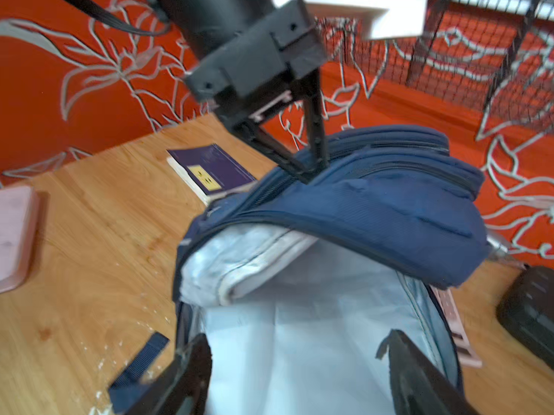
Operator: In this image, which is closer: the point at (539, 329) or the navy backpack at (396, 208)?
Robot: the navy backpack at (396, 208)
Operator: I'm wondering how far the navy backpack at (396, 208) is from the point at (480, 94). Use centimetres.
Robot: 44.1 cm
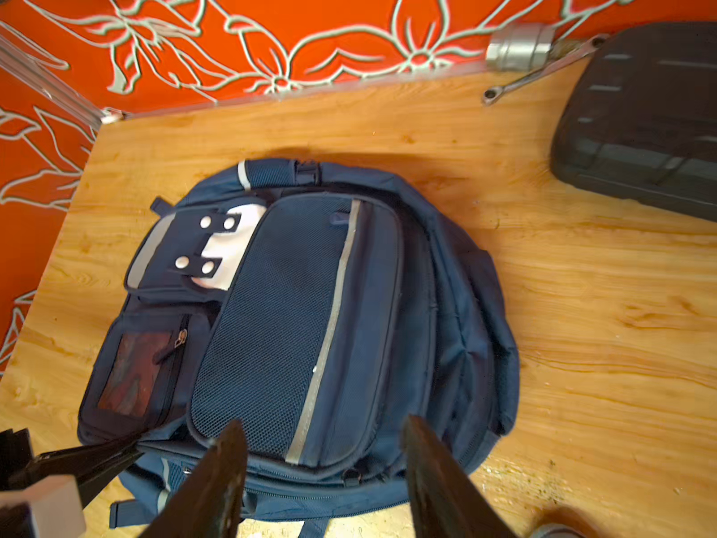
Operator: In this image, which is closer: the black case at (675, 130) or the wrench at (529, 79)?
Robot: the black case
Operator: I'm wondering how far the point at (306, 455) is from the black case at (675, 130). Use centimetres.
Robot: 37.3 cm
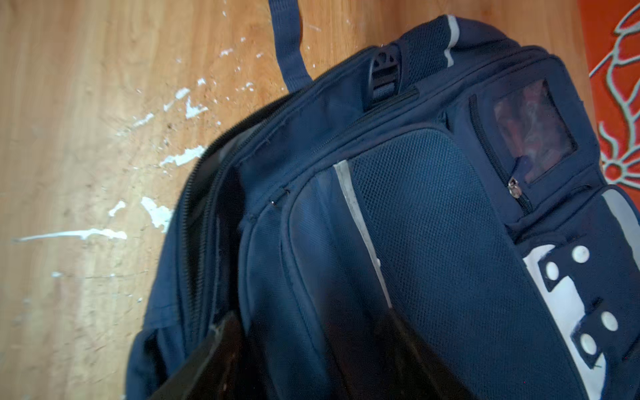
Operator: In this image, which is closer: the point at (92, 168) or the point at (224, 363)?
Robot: the point at (224, 363)
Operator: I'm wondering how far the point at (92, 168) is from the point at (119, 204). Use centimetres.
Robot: 2.7 cm
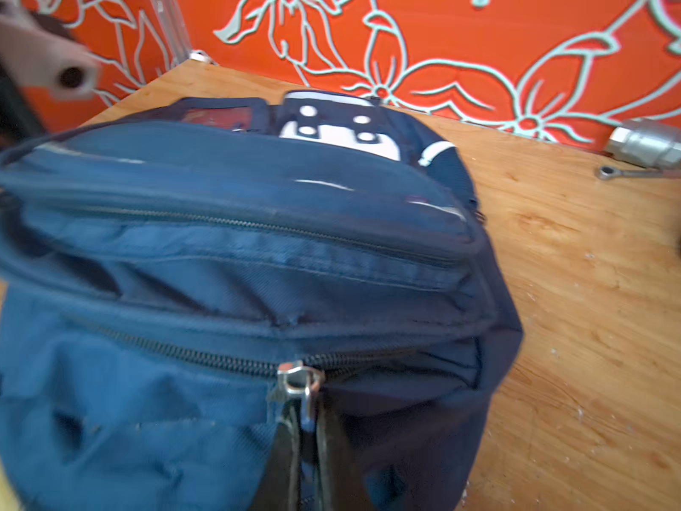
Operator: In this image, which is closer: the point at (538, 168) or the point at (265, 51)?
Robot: the point at (538, 168)
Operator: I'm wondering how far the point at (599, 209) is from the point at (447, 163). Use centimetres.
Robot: 17.9 cm
